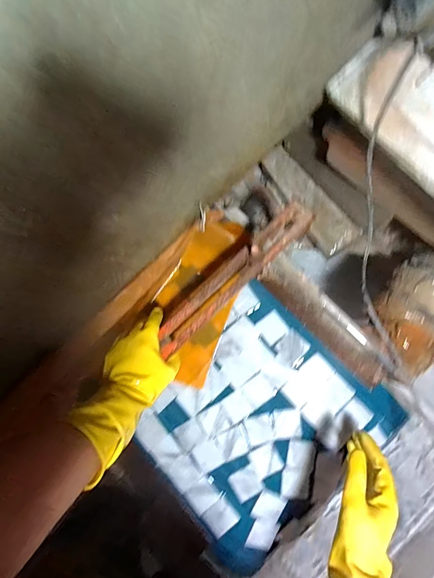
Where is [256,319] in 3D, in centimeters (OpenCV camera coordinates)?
(7.2, 5.4, 59.3)

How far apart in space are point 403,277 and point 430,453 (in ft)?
1.64

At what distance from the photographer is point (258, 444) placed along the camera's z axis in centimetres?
56.4

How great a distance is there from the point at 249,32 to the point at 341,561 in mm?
543

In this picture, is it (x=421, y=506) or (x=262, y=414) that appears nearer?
(x=262, y=414)

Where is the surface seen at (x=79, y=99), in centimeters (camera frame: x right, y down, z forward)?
(-8.4, -11.7, 20.3)

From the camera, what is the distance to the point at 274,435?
1.849 feet

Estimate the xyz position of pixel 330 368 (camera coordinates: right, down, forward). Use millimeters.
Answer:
(197, 137, 566)

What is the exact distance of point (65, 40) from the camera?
167mm

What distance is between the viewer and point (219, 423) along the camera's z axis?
1.890ft

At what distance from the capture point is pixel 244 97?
0.31m

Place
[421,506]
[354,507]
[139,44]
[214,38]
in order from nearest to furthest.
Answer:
[139,44]
[214,38]
[354,507]
[421,506]

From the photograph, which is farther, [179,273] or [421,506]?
[421,506]

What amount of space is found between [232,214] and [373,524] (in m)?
0.51

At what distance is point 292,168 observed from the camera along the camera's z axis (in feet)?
2.48

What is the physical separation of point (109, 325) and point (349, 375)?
39.9 centimetres

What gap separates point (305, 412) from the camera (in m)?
0.56

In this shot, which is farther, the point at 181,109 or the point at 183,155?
the point at 183,155

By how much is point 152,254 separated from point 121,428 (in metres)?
0.22

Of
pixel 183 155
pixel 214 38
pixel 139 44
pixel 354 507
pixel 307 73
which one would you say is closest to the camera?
pixel 139 44

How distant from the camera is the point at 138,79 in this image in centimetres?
22.2

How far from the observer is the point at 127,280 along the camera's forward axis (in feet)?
1.44

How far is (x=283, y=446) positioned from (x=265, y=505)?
0.10 m
